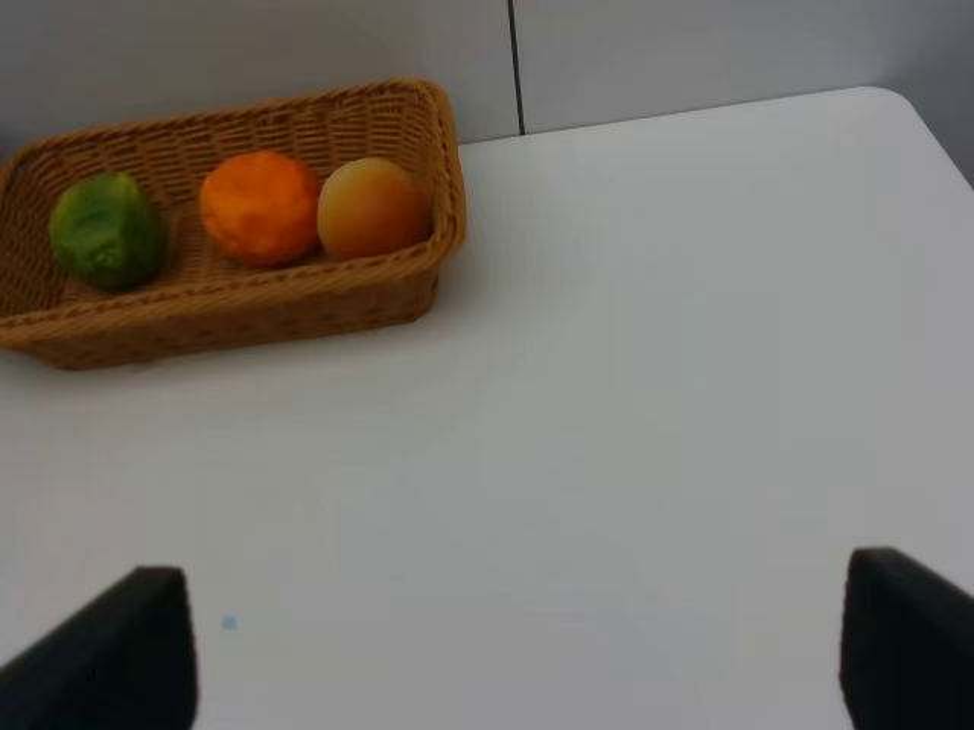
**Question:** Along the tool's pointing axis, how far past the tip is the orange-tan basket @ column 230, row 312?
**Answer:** 37.3 centimetres

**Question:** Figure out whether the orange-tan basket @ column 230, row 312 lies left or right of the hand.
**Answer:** left

